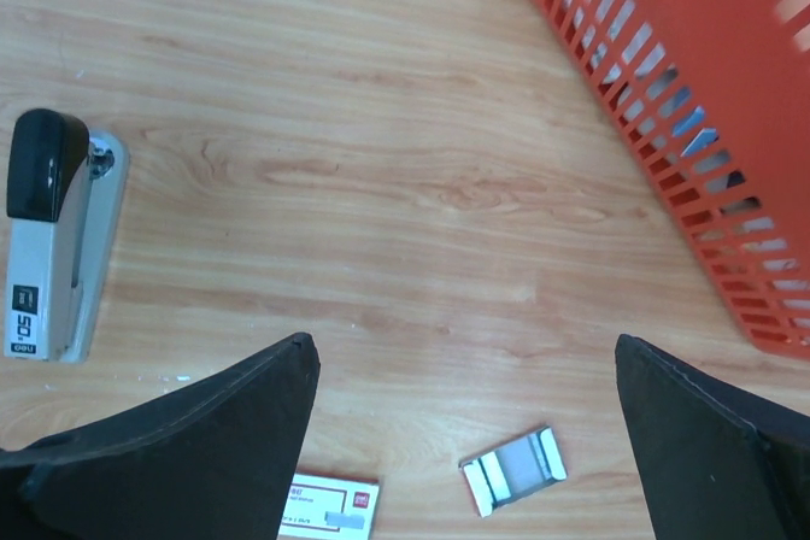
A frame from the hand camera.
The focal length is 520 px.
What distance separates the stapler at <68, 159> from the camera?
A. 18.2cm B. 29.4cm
B. 29.4cm

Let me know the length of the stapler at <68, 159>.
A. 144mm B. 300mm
A. 144mm

